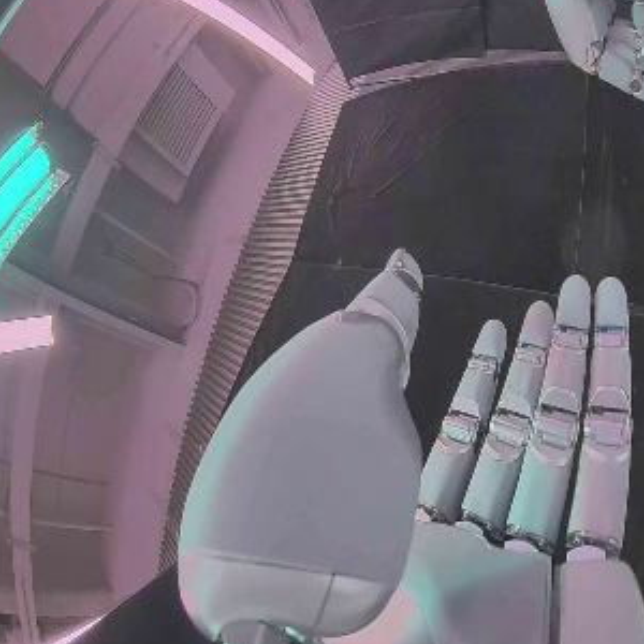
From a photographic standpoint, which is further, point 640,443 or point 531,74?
point 531,74

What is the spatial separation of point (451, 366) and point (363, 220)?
558 millimetres

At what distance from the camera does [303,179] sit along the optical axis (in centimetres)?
139.8

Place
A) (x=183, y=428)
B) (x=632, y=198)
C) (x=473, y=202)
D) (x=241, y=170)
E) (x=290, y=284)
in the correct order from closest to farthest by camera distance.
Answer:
(x=632, y=198) < (x=473, y=202) < (x=290, y=284) < (x=183, y=428) < (x=241, y=170)

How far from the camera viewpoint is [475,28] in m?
0.903

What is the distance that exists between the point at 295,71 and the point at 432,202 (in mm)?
1509

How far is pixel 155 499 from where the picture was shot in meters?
1.285

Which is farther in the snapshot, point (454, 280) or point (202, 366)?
point (202, 366)

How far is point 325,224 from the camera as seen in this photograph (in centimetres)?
116.1

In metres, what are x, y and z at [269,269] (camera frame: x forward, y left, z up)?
(1.307, 0.235, 0.186)

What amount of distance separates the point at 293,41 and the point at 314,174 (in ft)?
4.370

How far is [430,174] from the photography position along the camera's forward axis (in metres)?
0.901

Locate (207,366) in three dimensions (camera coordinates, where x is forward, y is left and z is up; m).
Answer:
(1.400, 0.565, -0.160)

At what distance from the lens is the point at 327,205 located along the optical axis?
3.928 ft

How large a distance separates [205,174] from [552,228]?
75.17 inches

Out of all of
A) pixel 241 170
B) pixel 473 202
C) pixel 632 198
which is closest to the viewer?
pixel 632 198

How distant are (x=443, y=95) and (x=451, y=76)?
0.123 m

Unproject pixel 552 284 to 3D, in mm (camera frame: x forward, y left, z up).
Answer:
(542, -533, 84)

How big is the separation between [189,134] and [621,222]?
217.5 centimetres

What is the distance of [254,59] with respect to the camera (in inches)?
75.27

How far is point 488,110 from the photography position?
32.97 inches

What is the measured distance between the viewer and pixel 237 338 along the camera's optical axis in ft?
4.251

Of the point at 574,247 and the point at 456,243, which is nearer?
the point at 574,247
